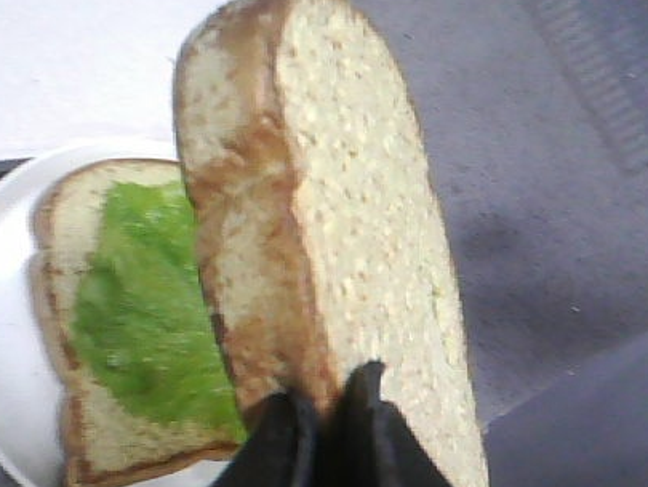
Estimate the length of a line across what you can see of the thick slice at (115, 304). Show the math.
Real size ≈ 13.6 cm
Opposite edges: (83, 168), (156, 475)
Size in the image = sqrt((156 - 83)^2 + (475 - 168)^2) = 316 px
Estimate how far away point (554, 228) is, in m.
0.574
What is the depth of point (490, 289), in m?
0.500
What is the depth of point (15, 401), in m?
0.297
